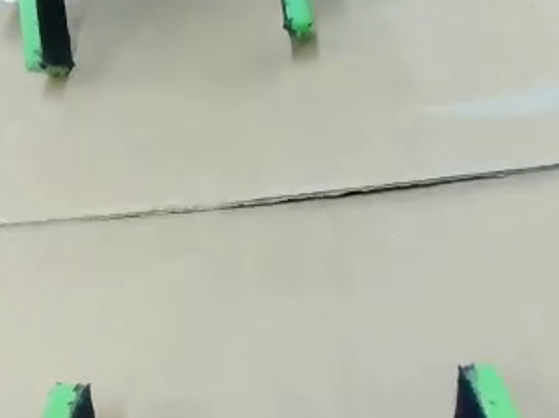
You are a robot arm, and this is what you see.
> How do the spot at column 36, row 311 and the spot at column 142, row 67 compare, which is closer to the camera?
Should be the spot at column 36, row 311.
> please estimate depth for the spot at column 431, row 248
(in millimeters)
Estimated at 179 millimetres.
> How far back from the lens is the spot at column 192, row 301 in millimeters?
Somewhere near 180 millimetres.
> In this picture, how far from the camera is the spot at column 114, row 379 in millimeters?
170 millimetres, roughly.
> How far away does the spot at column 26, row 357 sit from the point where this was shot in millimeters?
177 millimetres from the camera.
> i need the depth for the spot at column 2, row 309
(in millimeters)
I'd say 186 millimetres.
